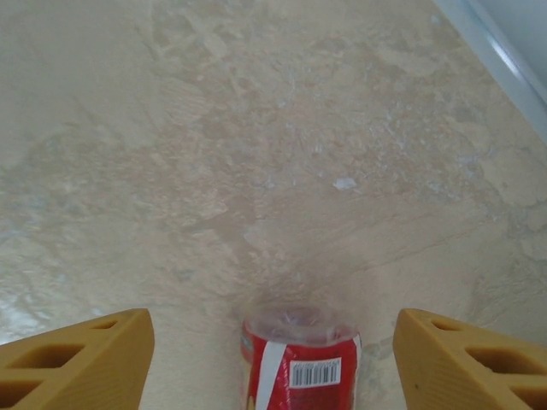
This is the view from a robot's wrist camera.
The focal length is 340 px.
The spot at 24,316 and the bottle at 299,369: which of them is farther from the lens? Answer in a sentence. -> That would be the spot at 24,316.
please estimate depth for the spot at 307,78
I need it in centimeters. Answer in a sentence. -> The spot at 307,78 sits about 22.9 cm away.
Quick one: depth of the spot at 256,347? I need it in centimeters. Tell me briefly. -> 15.6 cm.
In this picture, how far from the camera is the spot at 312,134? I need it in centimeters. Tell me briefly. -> Estimated at 22.6 cm.
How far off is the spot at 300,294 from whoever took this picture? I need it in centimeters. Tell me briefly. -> Looks like 21.5 cm.
